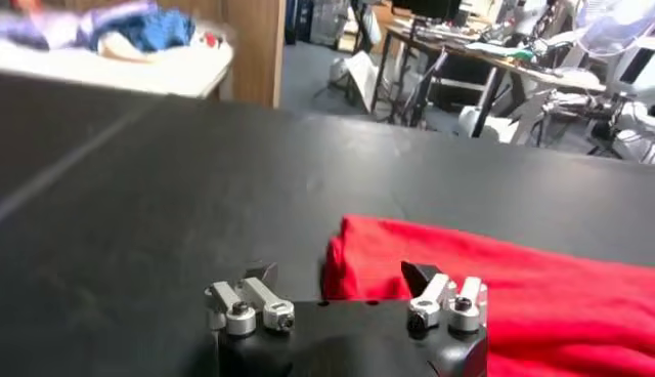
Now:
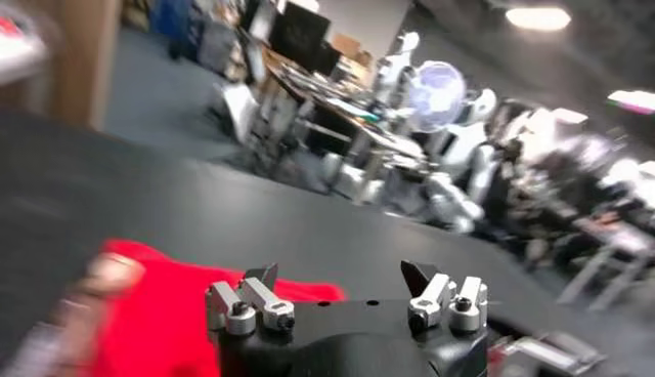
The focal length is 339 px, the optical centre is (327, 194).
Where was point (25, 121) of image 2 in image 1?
[265, 115]
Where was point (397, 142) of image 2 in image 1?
[564, 76]
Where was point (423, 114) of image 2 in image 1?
[600, 32]
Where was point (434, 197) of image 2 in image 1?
[621, 135]
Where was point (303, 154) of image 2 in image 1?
[433, 112]
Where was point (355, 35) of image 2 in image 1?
out of view
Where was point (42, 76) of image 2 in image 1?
[228, 79]
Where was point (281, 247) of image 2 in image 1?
[529, 204]
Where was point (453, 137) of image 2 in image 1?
[650, 54]
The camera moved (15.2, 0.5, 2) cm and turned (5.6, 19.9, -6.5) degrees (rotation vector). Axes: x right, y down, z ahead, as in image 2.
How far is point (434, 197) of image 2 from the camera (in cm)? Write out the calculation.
In image 1: (621, 135)
Lens distortion: small
Without the rotation = (621, 135) rotated by (-5.6, -19.9, 6.5) degrees = (458, 198)
Parallax in x = 458 - 434 = 24 px
Pixels from centre = 458 - 327 = 131 px
Depth = (focal length * move right - pixels from centre * move ahead) / parallax = (339 * 15.2 - 131 * 2) / 24 = (5152.8 - 262) / 24 = 4890.8 / 24 = 203.8 cm
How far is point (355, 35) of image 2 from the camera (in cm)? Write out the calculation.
In image 1: out of view, so can't triangulate
Depth by eye ~ 670.6 cm
